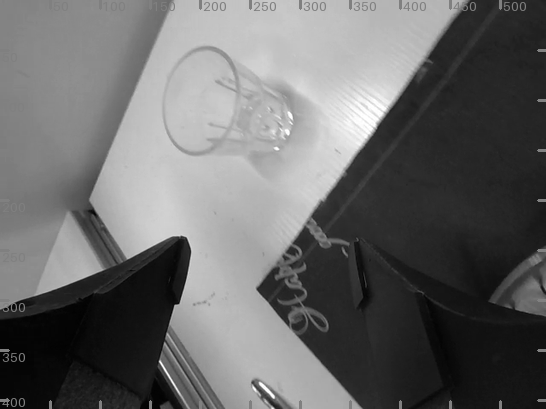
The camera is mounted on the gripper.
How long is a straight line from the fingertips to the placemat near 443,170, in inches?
6.3

